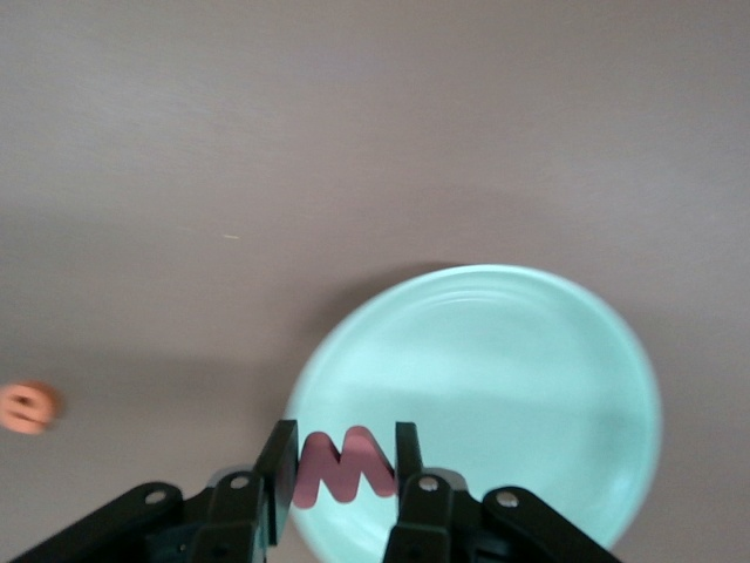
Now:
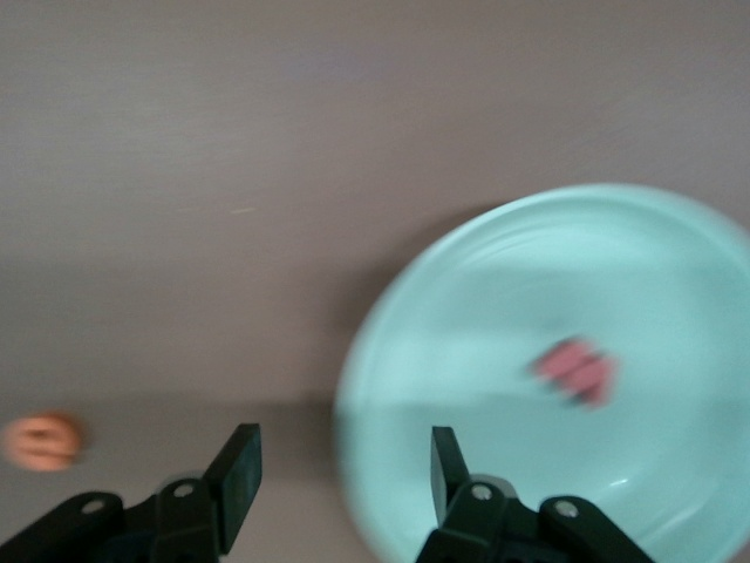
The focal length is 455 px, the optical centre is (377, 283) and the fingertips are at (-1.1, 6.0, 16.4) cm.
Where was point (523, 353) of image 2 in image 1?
[456, 368]
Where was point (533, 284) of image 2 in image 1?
[469, 320]
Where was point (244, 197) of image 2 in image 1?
[235, 225]
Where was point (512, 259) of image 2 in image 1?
[454, 307]
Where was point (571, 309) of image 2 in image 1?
[497, 340]
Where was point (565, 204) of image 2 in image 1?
[497, 275]
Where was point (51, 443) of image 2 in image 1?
[31, 410]
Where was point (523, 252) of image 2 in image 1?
[463, 303]
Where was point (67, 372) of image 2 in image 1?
[55, 349]
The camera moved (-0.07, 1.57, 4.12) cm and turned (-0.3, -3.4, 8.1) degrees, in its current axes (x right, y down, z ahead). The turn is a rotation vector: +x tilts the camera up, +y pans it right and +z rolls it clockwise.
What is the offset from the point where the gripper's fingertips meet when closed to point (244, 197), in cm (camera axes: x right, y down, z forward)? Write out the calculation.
Match in image 1: (235, 225)
Lens distortion: small
With the camera's turn undone = (235, 225) rotated by (0.3, 3.4, -8.1) degrees = (257, 242)
Shift in y = 242 - 197 = 45 px
Pixels from centre = 242 - 283 = -41 px
Depth = (focal length * move down - pixels from centre * move ahead) / shift = (455 * 1.57 - (-41) * 4.12) / 45 = (714.35 - (-168.92)) / 45 = 883.27 / 45 = 19.6 cm
Right of the camera = (x - centre x) * depth / focal length = (244 - 377) * 19.6 / 455 = -5.7 cm
Down from the camera = (y - centre y) * depth / focal length = (197 - 283) * 19.6 / 455 = -3.7 cm
From the fingertips = (right, down, depth) - fingertips = (-5.7, -3.7, 19.6) - (-1.1, 6.0, 16.4) = (-4.6, -9.7, 3.2) cm
Between the fingers? no
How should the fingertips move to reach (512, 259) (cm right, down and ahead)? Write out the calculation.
Match in image 1: (454, 307)
Lens distortion: small
With the camera's turn undone = (454, 307) rotated by (0.3, 3.4, -8.1) degrees = (484, 292)
Shift in y = 292 - 259 = 33 px
Pixels from centre = 292 - 283 = 9 px
Depth = (focal length * move down - pixels from centre * move ahead) / shift = (455 * 1.57 - 9 * 4.12) / 33 = (714.35 - 37.08) / 33 = 677.27 / 33 = 20.5 cm
Right of the camera = (x - centre x) * depth / focal length = (512 - 377) * 20.5 / 455 = 6.1 cm
Down from the camera = (y - centre y) * depth / focal length = (259 - 283) * 20.5 / 455 = -1.1 cm
From the fingertips = (right, down, depth) - fingertips = (6.1, -1.1, 20.5) - (-1.1, 6.0, 16.4) = (7.2, -7.1, 4.1) cm
Between the fingers? no
